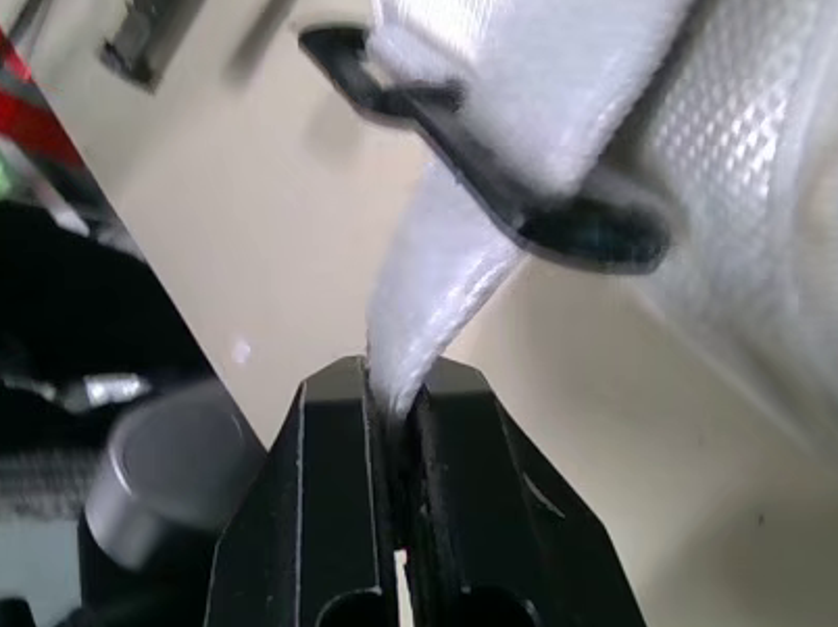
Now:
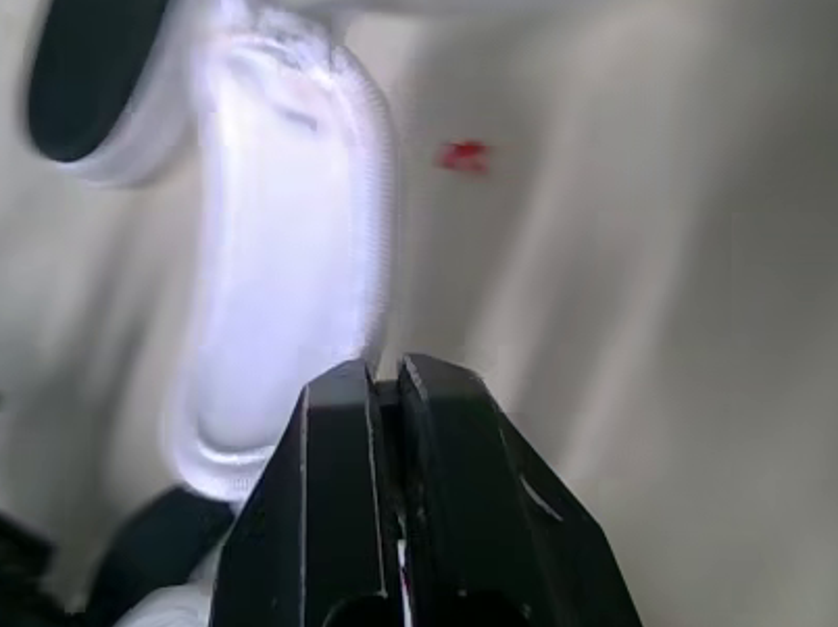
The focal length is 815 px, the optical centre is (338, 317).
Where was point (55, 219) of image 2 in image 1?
out of view
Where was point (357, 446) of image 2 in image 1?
on the gripper
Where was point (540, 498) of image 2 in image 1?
on the gripper
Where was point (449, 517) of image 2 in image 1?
on the gripper
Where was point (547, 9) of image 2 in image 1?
out of view
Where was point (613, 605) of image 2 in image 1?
on the gripper
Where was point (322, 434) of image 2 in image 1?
on the gripper
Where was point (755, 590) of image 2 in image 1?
out of view
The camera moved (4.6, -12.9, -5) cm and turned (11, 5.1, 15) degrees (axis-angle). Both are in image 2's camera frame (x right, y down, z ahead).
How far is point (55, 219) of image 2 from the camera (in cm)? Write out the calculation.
Match in image 1: out of view, so can't triangulate
Depth by eye: about 26.8 cm
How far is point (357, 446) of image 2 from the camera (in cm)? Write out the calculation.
Match in image 1: it moves with the camera, so can't triangulate
Depth by eye: about 7.5 cm
